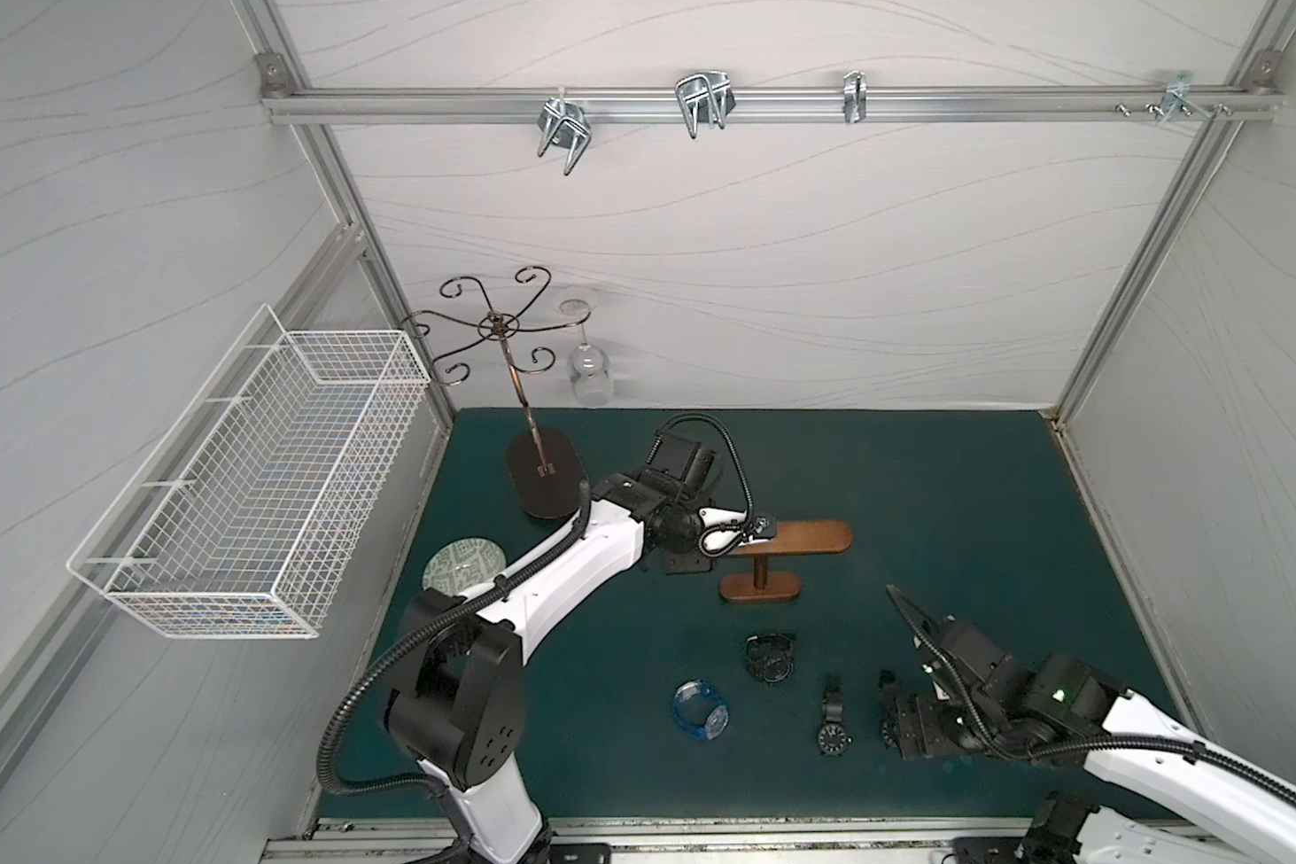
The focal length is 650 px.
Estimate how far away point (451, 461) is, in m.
1.171
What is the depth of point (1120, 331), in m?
1.100
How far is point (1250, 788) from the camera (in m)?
0.469
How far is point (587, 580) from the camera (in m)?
0.566
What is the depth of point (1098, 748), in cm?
49.7
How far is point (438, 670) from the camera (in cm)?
50.3
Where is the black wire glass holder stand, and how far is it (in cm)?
(547, 467), 113.4 cm
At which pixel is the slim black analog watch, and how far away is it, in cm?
(833, 739), 84.2 cm
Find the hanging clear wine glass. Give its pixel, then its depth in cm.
(589, 367), 99.6 cm
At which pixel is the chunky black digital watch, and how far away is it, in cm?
(770, 656), 87.7 cm
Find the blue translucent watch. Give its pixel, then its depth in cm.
(696, 705), 88.0 cm
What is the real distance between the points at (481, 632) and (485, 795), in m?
0.153
